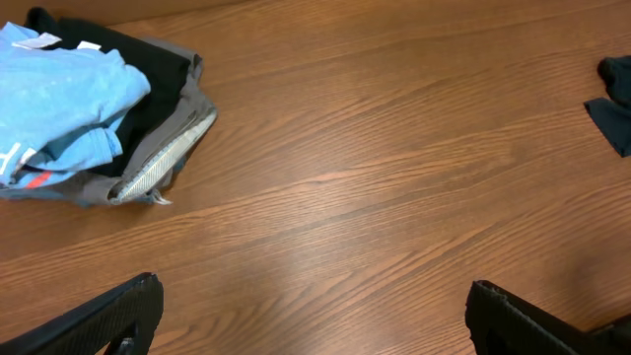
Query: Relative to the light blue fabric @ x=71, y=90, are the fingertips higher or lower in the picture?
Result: lower
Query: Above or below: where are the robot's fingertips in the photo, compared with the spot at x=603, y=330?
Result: above
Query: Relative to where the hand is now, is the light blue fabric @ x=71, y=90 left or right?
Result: left
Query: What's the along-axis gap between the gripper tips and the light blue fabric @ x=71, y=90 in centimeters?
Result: approximately 29.8cm
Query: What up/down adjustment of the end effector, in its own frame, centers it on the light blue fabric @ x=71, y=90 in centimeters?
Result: 0.3cm up
